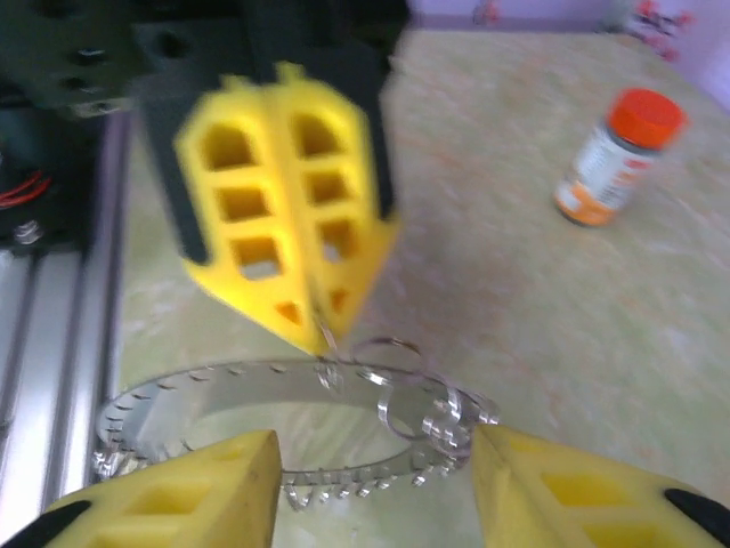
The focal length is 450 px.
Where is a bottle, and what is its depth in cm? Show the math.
Pixel: (645, 120)
Opposite edges: (589, 137), (641, 175)
Size in the image = √((641 - 589)² + (175 - 137)²) = 64 px
True size ≈ 5.0 cm
Depth = focal length · true size / size in the image = 450 · 5.0 / 64 = 35.2 cm
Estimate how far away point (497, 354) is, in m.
0.31
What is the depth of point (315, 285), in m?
0.10
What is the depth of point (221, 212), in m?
0.10
